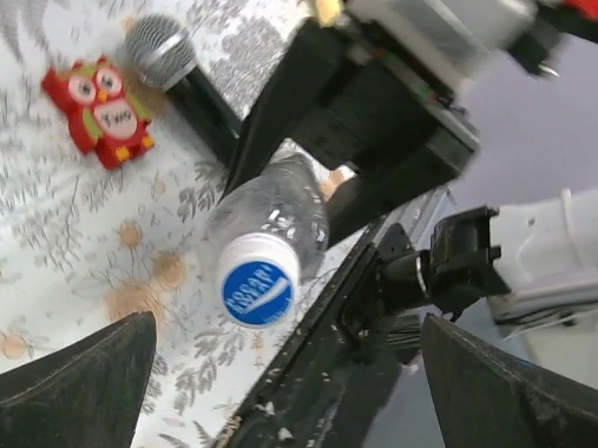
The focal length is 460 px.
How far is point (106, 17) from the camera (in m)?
0.350
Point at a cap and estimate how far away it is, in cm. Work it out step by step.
Location: (258, 270)
Opposite edges: (258, 232), (258, 327)
Span in the image = 327 − 232 = 95 px
Real span ≈ 3.4 cm
Distance from the camera = focal length × real span ÷ span in the image = 460 × 3.4 ÷ 95 = 16.5 cm
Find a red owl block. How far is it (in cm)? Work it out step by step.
Location: (109, 123)
Opposite edges: (74, 64), (129, 159)
Span in the image = √((129 − 74)² + (159 − 64)²) = 110 px
Real span ≈ 7.0 cm
Distance from the camera = focal length × real span ÷ span in the image = 460 × 7.0 ÷ 110 = 29.3 cm
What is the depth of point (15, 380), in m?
0.089
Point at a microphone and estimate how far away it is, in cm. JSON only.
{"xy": [158, 46], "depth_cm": 32.4}
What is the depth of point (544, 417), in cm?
7.9
